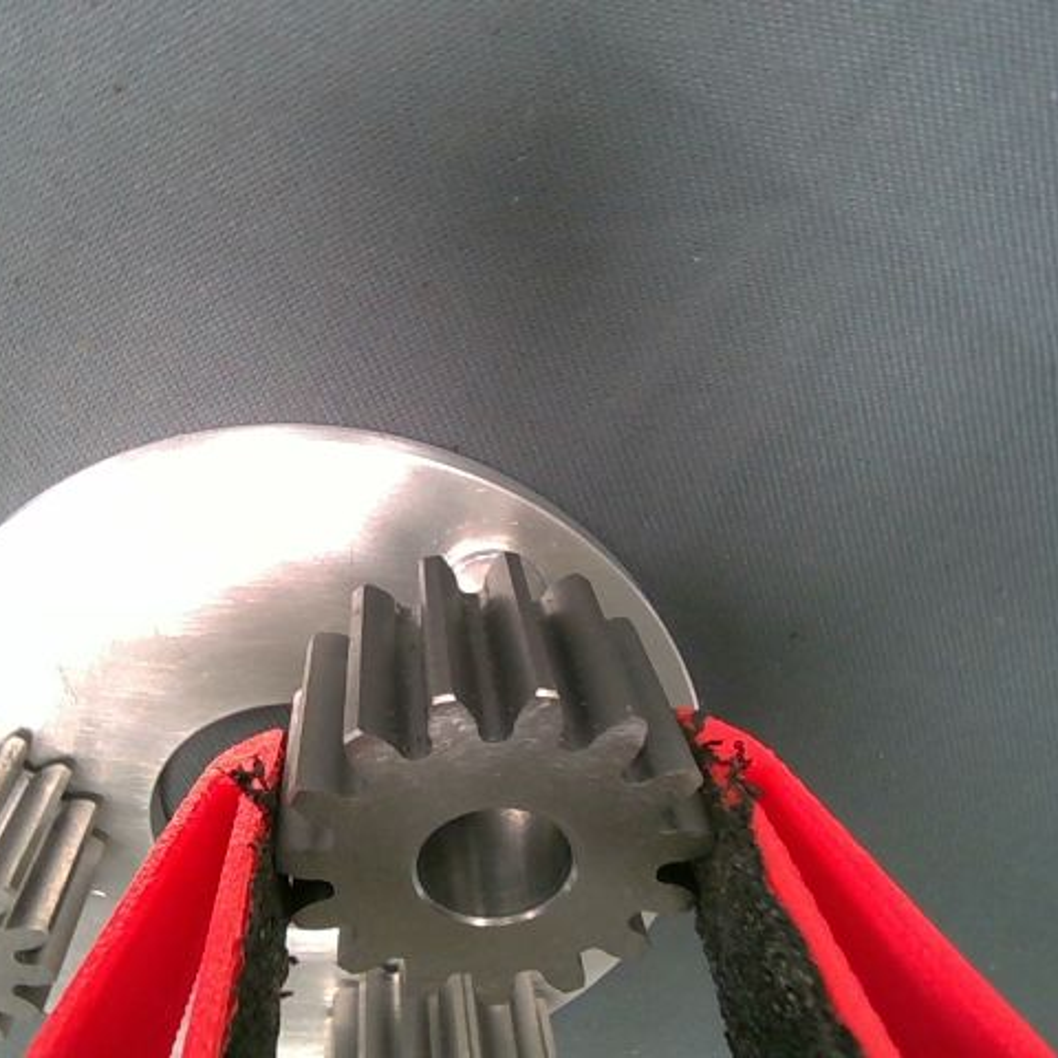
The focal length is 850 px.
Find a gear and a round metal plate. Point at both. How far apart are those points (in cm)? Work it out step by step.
Gear: pixel (490, 792), depth ≈ 7.6 cm
Round metal plate: pixel (146, 605), depth ≈ 12.5 cm
Offset across the image ≈ 4.8 cm
Depth offset = 12.5 − 7.6 = 4.9 cm
Total distance = √(offset across the image² + depth offset²) = √(4.8² + 4.9²) = 6.9 cm
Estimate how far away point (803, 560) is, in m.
0.137
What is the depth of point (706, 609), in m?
0.139
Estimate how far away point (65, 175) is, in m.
0.108
